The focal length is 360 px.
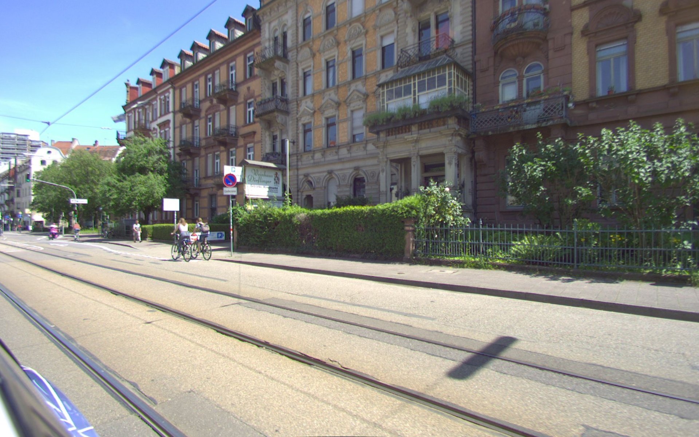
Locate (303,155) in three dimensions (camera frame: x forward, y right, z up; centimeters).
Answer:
(2474, -275, 408)

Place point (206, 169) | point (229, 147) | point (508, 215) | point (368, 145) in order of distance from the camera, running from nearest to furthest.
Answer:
point (508, 215) < point (368, 145) < point (229, 147) < point (206, 169)

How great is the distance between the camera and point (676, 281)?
766 centimetres

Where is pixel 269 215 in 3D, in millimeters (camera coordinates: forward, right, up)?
(17152, -3518, 99)

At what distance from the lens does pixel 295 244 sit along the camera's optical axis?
16.2 meters

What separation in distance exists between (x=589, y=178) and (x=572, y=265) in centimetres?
336

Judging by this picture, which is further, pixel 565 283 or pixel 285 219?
pixel 285 219

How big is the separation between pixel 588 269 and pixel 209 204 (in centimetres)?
3042

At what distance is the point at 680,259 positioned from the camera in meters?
8.29

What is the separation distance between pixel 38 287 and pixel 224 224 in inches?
675

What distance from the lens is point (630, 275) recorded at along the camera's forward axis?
8423 millimetres

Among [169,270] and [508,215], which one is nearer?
[169,270]

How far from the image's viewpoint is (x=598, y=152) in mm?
9217

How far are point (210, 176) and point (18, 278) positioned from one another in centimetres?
2381

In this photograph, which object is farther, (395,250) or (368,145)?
(368,145)

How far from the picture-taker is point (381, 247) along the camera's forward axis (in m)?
13.0

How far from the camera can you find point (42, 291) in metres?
7.77

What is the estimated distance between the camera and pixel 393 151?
57.5ft

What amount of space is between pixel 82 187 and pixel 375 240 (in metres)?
61.5

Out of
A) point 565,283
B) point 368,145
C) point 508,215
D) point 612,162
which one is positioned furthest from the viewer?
point 368,145

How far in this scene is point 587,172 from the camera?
423 inches

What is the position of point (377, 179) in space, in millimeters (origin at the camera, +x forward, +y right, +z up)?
(20590, 1880, 2061)

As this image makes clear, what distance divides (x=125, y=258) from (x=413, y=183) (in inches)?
544
